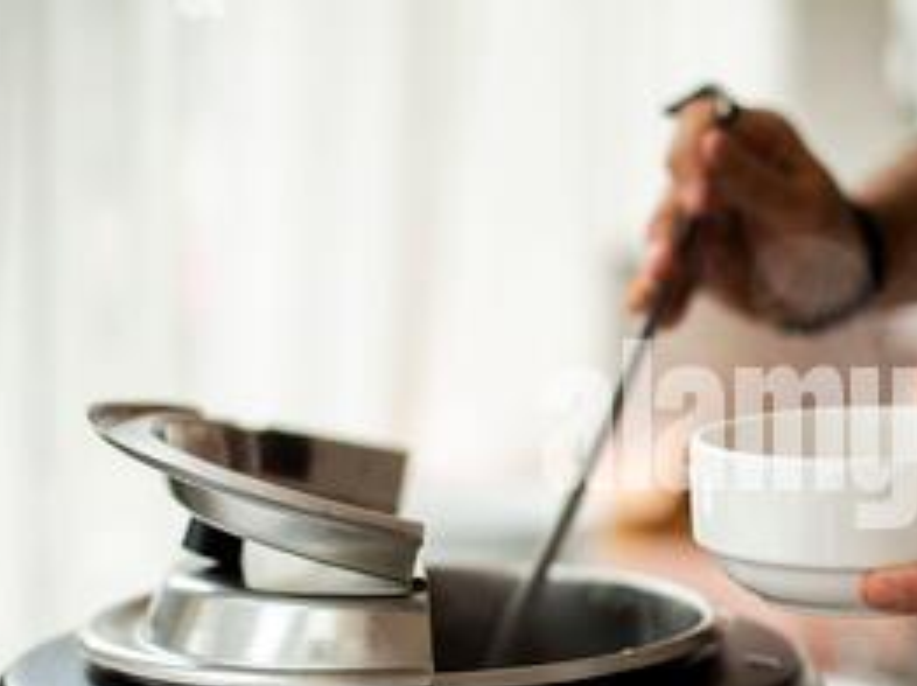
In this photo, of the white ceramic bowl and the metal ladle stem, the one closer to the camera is the white ceramic bowl.
